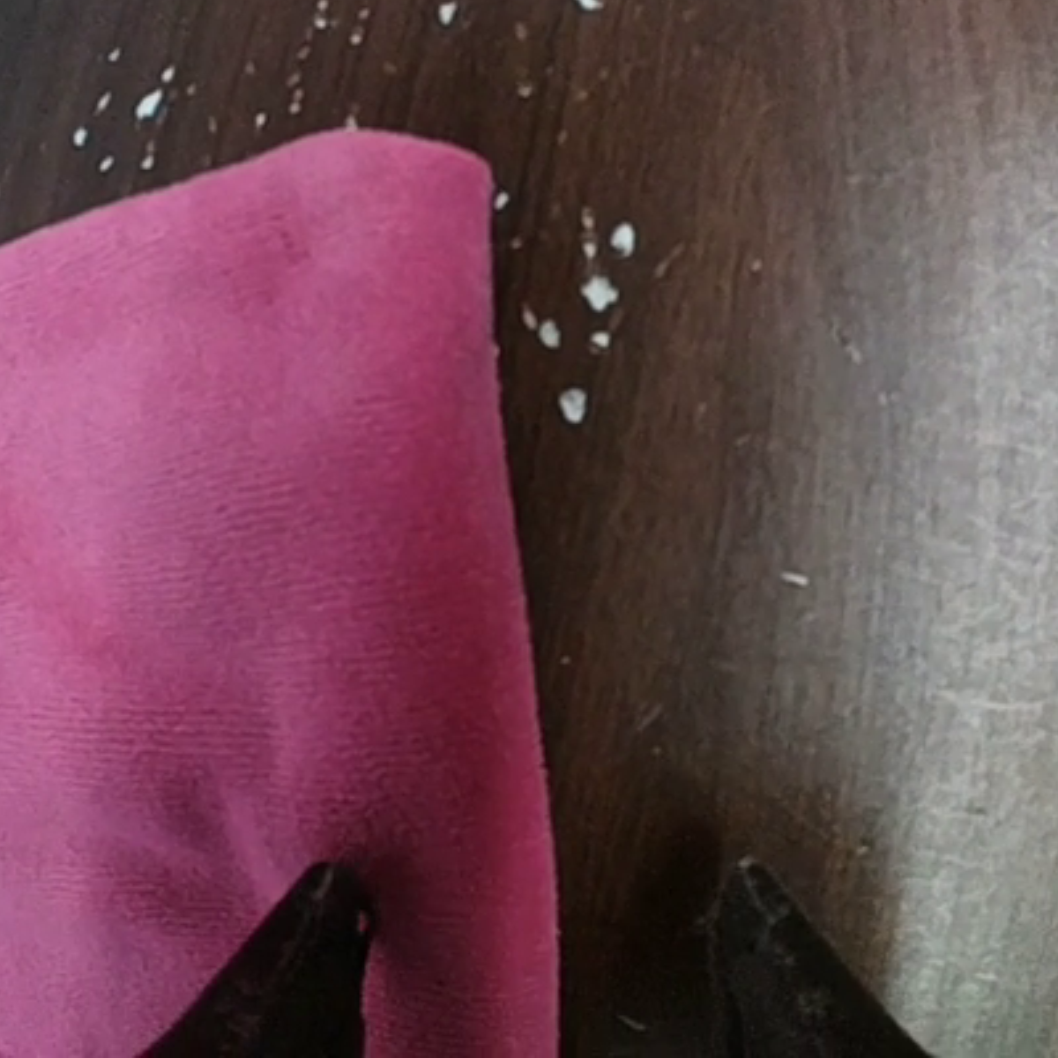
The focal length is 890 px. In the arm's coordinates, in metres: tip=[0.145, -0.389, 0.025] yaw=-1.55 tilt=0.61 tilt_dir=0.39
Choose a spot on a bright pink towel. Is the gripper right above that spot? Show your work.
Bright pink towel: at (88, 575)
Where the gripper would land: (537, 906)
Offset right in the image ≈ -0.062 m
Offset up in the image ≈ 0.037 m
Image right, in the arm's axes = (cos(yaw), sin(yaw)) = (cos(-1.55), sin(-1.55)) = (0.021, -1.000)
Image up, in the arm's axes = (-sin(yaw), cos(yaw)) = (1.000, 0.021)
Move = offset right · image right + offset up · image up = -0.062 · (0.021, -1.000) + 0.037 · (1.000, 0.021) = (0.036, 0.063) m
Goal = tip + move = (0.145, -0.389) + (0.036, 0.063) = (0.181, -0.326) m
Distance to move = √(0.036² + 0.063²) = 0.073 m
Lined up (within 0.02 m)? 0.073 ≥ 0.02, so no
